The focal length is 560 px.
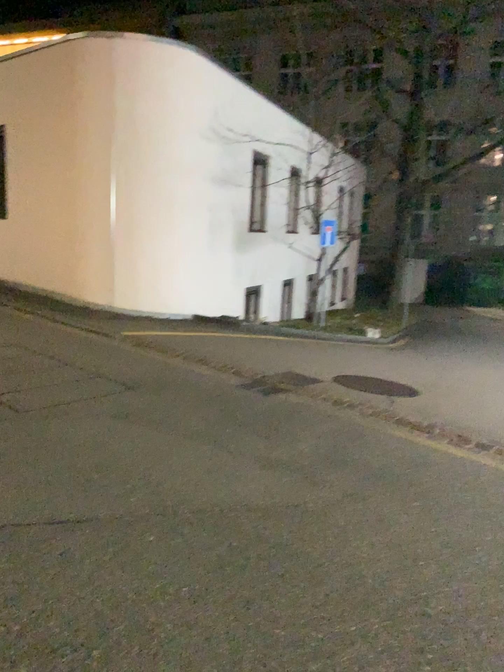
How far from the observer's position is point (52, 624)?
221cm

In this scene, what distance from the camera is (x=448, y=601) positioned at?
2.61 m

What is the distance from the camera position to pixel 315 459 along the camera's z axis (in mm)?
4113

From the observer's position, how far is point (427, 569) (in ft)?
9.34

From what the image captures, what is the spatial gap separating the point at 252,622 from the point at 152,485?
131 centimetres

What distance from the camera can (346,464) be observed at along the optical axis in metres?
4.07

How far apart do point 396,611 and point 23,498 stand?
80.8 inches

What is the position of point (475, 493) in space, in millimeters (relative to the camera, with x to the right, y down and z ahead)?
(1524, 1121, 3793)

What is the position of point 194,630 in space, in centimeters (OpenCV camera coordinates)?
(-23, 122, 225)

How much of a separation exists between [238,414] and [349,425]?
0.98m

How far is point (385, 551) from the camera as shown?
2973mm

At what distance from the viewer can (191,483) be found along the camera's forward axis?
3.55 metres

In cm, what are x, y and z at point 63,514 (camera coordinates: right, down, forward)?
(-102, 101, 302)

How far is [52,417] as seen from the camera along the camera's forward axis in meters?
4.38

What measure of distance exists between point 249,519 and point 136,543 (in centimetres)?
67

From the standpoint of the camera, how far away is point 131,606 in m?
2.35
